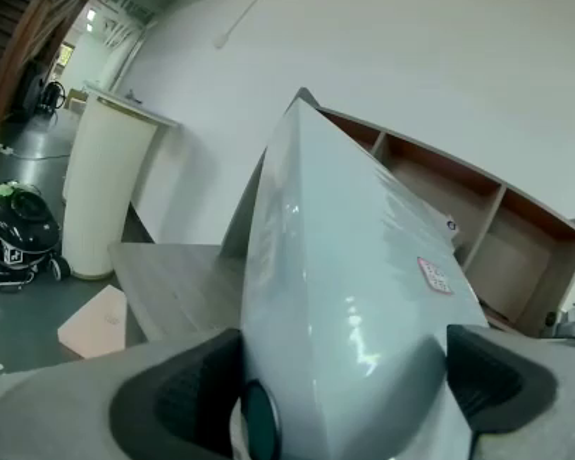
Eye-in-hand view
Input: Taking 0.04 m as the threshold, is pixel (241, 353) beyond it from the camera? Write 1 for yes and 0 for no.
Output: 1
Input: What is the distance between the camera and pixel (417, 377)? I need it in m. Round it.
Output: 0.07 m
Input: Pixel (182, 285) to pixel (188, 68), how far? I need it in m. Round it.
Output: 1.56 m
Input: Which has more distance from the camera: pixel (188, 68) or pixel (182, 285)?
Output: pixel (188, 68)
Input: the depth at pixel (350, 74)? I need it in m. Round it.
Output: 0.66 m
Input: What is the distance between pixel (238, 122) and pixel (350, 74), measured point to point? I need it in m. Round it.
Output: 0.52 m
